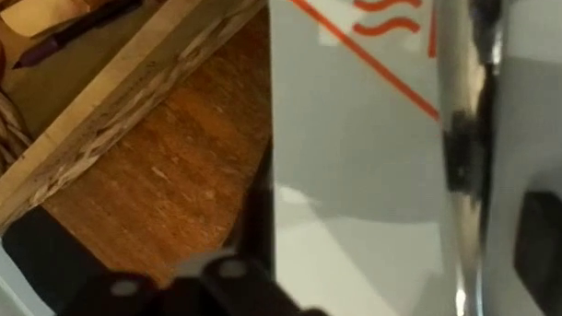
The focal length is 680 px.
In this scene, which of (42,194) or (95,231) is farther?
(95,231)

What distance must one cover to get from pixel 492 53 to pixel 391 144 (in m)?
0.037

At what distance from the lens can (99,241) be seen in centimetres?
53.4

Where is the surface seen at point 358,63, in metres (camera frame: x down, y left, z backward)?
(-0.024, -0.020, -0.174)

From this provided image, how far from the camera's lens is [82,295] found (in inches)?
4.48

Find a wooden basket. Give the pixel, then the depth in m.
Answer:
(98, 93), 0.326 m

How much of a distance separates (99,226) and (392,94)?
1.318 ft

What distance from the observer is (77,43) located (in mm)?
458

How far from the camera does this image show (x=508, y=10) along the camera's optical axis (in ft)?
0.501

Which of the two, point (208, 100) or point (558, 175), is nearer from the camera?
point (558, 175)

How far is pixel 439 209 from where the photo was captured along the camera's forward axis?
0.584ft

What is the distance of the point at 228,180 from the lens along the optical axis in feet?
1.516

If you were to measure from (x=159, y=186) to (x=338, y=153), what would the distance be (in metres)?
0.321

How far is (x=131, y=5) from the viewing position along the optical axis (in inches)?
16.84

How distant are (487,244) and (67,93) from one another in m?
0.370

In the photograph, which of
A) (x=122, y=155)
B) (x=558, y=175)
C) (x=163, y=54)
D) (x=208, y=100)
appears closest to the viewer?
(x=558, y=175)

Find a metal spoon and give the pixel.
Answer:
(474, 8)

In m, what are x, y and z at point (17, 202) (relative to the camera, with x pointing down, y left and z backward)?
(0.027, 0.162, -0.413)

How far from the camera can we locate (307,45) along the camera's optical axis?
0.587 ft
